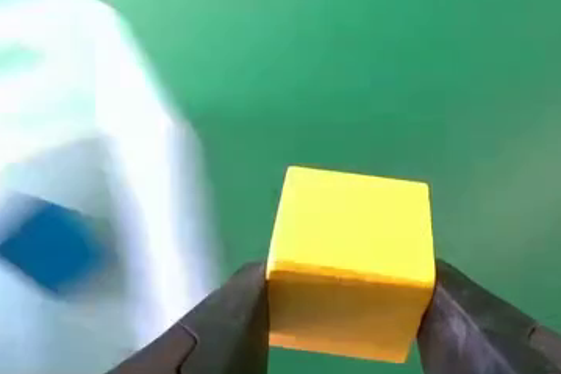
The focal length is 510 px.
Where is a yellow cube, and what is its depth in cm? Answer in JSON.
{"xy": [352, 260], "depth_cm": 8.9}
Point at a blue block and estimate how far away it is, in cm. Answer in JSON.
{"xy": [44, 240], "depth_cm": 21.8}
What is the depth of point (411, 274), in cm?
8.8
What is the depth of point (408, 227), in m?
0.096
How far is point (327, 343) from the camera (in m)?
0.101
